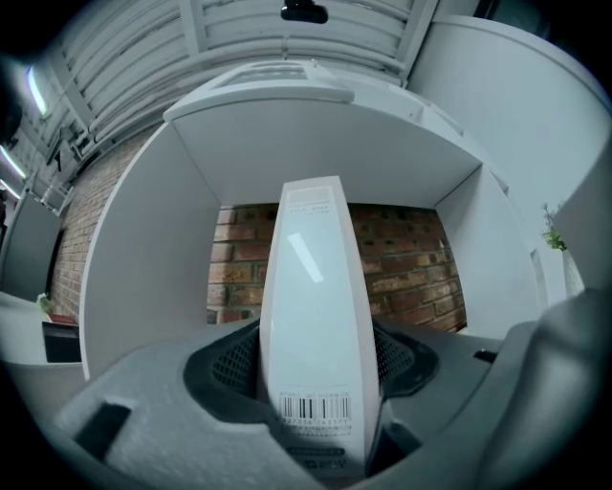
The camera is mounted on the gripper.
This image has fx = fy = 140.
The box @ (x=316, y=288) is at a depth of 3.0 in.
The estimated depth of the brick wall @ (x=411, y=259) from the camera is 16.4 in.
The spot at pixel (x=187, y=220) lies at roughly 8.5 in from the camera.
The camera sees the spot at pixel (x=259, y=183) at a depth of 11.6 in.
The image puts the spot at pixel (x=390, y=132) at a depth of 7.8 in.
